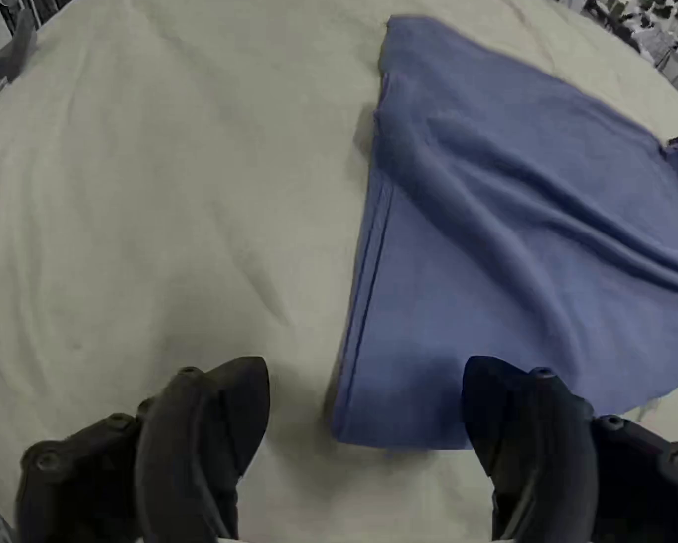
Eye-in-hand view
[request] What depth does the camera see the spot at pixel [318, 315] at?
[reply] 11.4 centimetres
[request] How far is the spot at pixel [314, 39] beyond the spot at pixel [196, 193] as seen from the camera?
[reply] 3.6 centimetres
[request] Guess how far the spot at pixel [210, 219] is from the lens.
[reply] 11.9 centimetres
[request] Say which is more distant from the camera: the spot at pixel [284, 360] or the spot at pixel [363, 104].
[reply] the spot at pixel [363, 104]
[request] Please report the distance between the lens and the spot at pixel [379, 47].
[reply] 16.0 centimetres
[request] Let me check the distance from the spot at pixel [363, 104] to the spot at pixel [196, 193].
[reply] 10.3 centimetres
